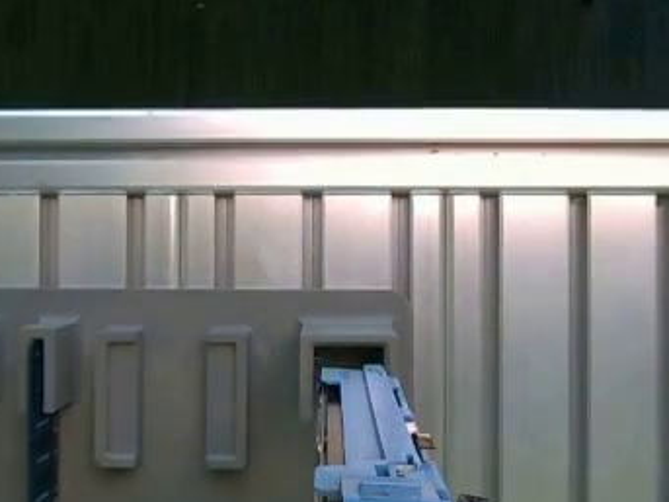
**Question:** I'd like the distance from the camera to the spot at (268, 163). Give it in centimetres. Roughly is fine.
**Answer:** 34 cm.

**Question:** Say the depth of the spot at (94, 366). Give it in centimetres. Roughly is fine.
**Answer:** 33 cm.

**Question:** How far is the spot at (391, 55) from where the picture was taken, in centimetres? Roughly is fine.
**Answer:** 116 cm.

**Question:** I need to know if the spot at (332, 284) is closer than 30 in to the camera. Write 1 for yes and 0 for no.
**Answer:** 1

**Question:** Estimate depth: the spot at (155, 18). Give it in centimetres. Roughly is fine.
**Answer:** 116 cm.

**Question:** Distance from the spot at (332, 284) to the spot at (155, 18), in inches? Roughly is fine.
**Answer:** 37 in.

